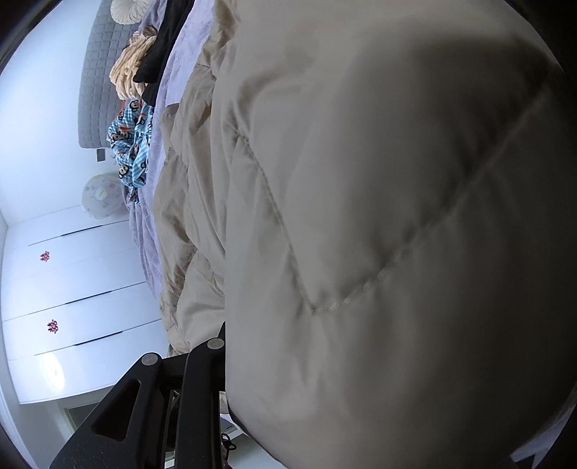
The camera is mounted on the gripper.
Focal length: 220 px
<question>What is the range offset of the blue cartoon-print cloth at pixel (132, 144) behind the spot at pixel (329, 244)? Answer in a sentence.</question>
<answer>The gap is 0.585 m.</answer>
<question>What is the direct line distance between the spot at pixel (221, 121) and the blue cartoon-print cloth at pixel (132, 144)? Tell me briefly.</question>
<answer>~0.853 m</answer>
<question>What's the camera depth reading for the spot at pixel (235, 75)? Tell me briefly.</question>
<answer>Depth: 0.074 m.</answer>
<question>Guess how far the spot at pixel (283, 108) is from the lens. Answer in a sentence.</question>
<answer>It's about 0.058 m away.</answer>
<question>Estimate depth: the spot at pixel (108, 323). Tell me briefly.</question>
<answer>Estimated at 1.268 m.</answer>
